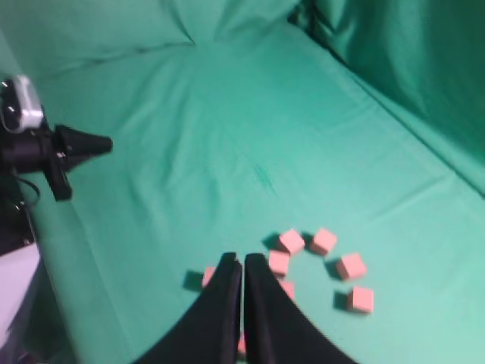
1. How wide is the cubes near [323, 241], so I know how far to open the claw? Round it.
~3 cm
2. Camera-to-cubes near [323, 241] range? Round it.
~59 cm
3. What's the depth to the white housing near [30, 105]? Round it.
~53 cm
